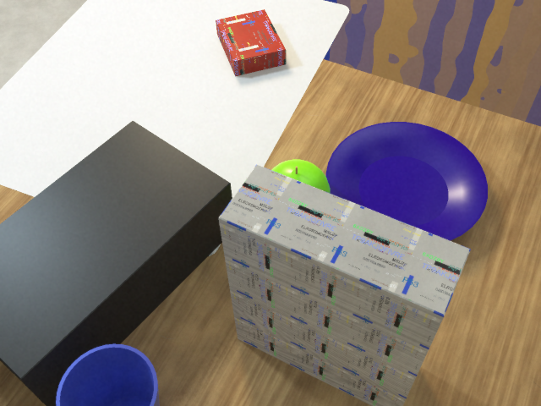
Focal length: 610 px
Is the plate located at column 411, row 177 farther from the camera than the box located at column 336, row 285, or is it the other way around?
Options: the plate | the box
=> the plate
Estimate how far from the lens point column 93, row 366 is.
Options: 768 mm | 511 mm
=> 511 mm
Need depth of point column 139, row 359 from the camera.
Options: 505 mm | 905 mm
=> 505 mm
Find the depth of point column 178, row 90.
Options: 809 mm | 4163 mm | 1397 mm | 2412 mm
=> 809 mm
I'm trying to figure out how much farther back point column 101, row 126 is than point column 237, row 221. Any idea?
Options: 345 mm | 201 mm
=> 345 mm
Compute the depth of point column 340, row 57 in camera coordinates.
Options: 2475 mm | 1290 mm
=> 1290 mm
quick q: point column 373, row 127 under 370 mm from the cam?
Options: No | Yes
=> No
